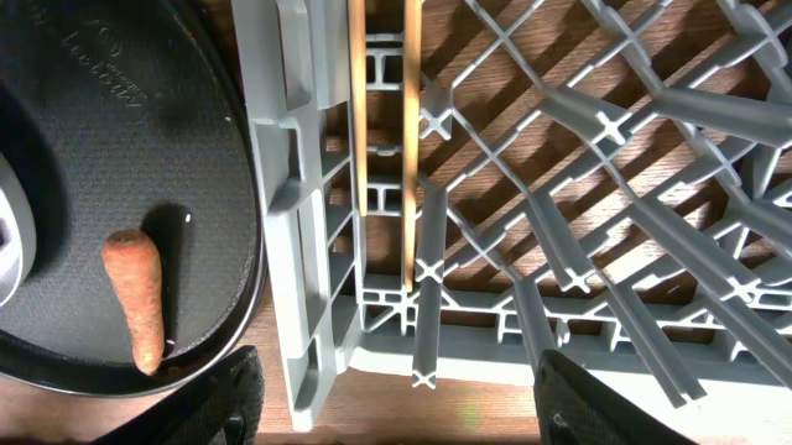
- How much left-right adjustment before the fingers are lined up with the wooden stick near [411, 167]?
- 9 millimetres to the right.
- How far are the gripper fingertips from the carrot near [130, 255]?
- 225 millimetres.
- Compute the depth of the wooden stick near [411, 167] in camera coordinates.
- 208 millimetres.
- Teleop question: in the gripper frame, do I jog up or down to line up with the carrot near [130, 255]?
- Down.
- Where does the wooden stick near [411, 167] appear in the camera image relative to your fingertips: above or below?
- Above.
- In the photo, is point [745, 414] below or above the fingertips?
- Below.
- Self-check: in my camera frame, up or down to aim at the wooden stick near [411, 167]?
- Up.
